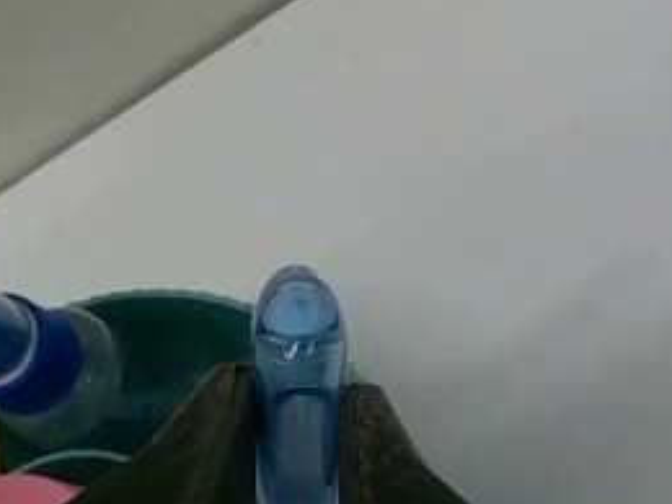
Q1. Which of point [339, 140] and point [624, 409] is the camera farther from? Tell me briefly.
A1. Farther: point [339, 140]

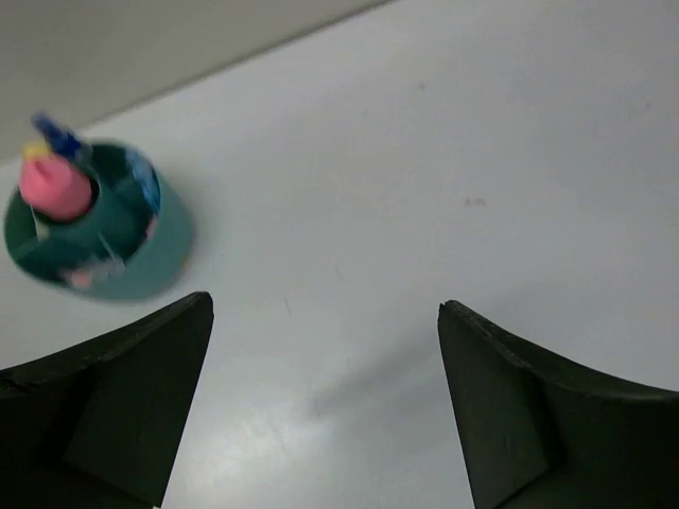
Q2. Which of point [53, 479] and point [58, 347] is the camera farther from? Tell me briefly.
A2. Farther: point [58, 347]

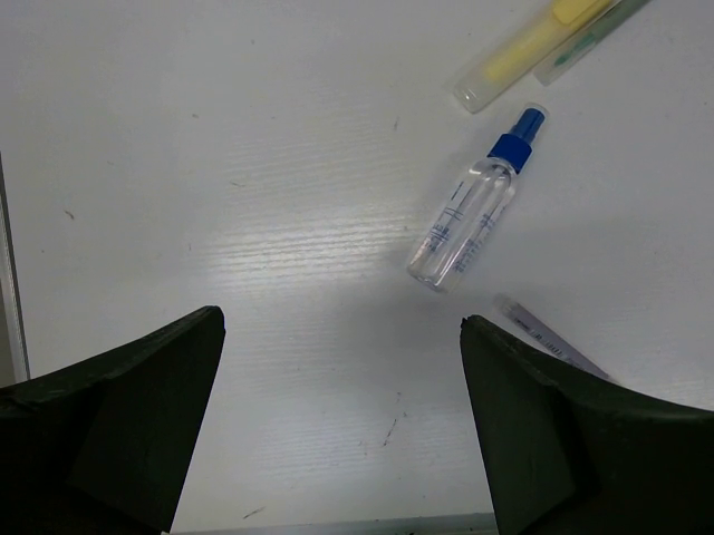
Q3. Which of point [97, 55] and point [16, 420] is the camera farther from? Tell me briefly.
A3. Farther: point [97, 55]

